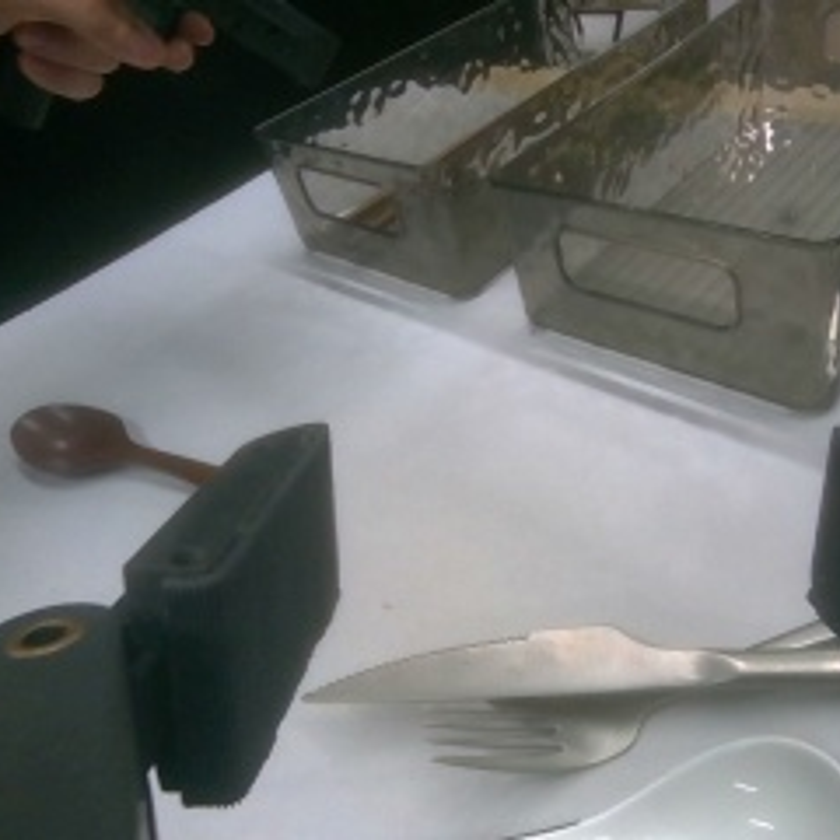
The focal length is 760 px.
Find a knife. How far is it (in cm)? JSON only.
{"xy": [582, 659], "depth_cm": 22.1}
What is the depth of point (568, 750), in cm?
21.4
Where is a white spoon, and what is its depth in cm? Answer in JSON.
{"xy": [761, 789], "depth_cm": 18.6}
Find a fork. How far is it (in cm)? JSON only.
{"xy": [530, 733], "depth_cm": 21.9}
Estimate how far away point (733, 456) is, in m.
0.285
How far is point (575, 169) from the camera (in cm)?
36.2
